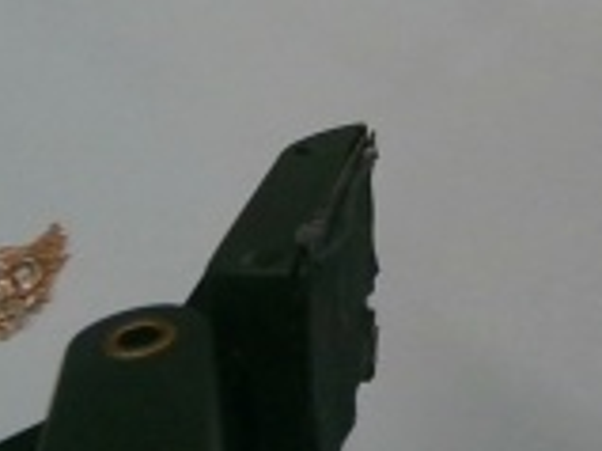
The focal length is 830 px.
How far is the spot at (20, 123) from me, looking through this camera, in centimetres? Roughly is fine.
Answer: 23 cm
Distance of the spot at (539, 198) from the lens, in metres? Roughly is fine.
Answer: 0.18 m
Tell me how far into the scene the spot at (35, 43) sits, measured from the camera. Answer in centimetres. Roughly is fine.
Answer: 24 cm
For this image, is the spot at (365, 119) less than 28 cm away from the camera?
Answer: yes
